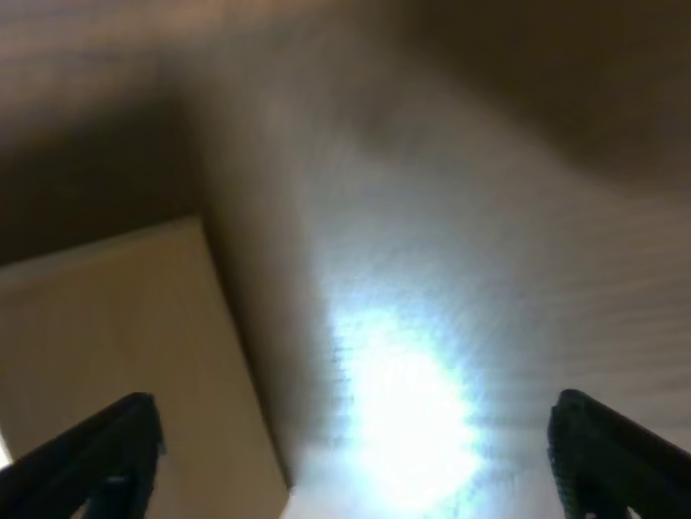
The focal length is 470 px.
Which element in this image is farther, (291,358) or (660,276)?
(291,358)

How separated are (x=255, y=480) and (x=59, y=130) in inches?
6.54

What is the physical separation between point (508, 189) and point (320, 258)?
7.3 centimetres

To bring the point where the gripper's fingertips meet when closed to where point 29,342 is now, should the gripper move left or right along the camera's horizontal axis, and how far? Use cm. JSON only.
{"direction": "left", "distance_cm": 7.4}

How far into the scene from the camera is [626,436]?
73 millimetres

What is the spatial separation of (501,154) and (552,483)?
0.421 feet

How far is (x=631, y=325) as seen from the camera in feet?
0.519

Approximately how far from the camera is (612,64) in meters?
0.140

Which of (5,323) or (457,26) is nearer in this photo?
(5,323)

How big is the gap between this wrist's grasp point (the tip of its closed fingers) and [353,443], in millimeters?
113

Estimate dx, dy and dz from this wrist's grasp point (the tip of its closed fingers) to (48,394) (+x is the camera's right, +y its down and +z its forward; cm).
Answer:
(-7.1, -0.3, 1.5)

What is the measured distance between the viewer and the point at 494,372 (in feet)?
0.575

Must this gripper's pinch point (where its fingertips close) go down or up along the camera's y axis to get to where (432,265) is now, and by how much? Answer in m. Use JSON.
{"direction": "up", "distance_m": 0.032}

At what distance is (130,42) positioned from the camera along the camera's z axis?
17.9cm

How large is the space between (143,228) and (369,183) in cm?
10.0

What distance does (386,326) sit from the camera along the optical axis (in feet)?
0.597

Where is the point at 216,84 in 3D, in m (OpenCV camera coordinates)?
(-0.048, -0.066, 0.175)

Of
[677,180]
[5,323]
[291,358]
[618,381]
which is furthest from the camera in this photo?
[291,358]

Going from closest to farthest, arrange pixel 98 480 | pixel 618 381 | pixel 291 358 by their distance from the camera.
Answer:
pixel 98 480, pixel 618 381, pixel 291 358

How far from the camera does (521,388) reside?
0.174m

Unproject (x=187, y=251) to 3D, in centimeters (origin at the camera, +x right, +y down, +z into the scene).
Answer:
(-6.0, -0.3, 17.8)

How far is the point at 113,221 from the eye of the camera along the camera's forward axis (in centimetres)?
20.2

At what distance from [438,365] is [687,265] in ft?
0.295

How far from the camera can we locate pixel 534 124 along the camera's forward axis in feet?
0.492

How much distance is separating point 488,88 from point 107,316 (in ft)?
0.446

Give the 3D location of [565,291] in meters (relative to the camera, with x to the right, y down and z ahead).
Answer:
(0.076, 0.011, 0.161)

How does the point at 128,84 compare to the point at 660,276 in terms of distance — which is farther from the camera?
the point at 128,84
